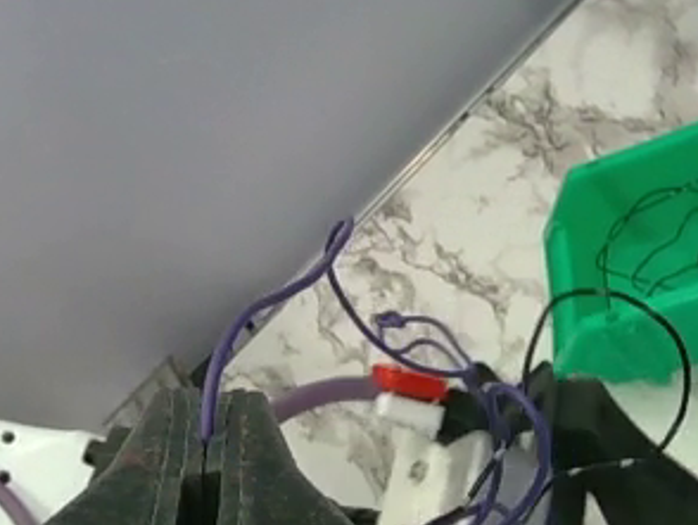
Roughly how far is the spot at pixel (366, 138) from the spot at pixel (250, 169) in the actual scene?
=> about 11.2 centimetres
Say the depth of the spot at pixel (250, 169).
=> about 81.3 centimetres
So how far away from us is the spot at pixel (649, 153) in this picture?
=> about 56.7 centimetres
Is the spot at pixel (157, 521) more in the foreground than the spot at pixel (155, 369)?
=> yes
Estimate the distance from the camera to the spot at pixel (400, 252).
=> about 76.5 centimetres
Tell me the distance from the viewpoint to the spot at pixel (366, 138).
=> about 84.8 centimetres
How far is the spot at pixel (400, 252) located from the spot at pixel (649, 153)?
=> about 24.6 centimetres
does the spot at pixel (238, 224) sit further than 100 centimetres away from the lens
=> no
